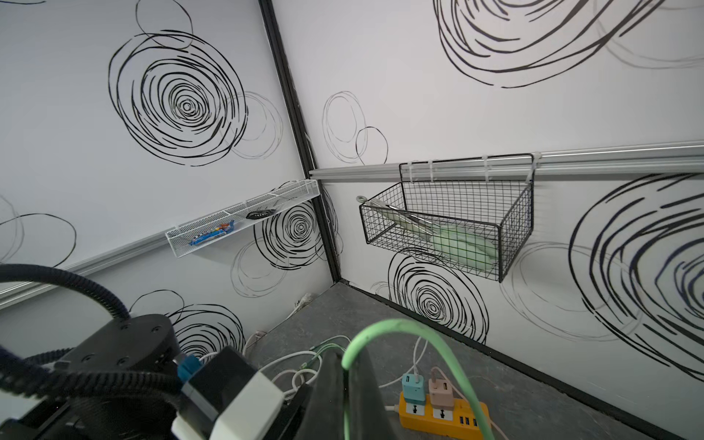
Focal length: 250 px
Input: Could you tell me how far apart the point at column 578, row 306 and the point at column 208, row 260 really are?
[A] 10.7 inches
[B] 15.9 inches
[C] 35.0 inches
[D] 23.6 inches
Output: [C]
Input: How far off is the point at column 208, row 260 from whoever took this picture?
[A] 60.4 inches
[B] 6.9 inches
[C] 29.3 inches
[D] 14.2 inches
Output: [C]
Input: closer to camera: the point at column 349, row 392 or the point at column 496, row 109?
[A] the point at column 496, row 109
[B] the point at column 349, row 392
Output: [B]
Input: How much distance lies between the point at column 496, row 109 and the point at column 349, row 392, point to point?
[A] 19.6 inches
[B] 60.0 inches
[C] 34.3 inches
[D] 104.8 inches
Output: [A]
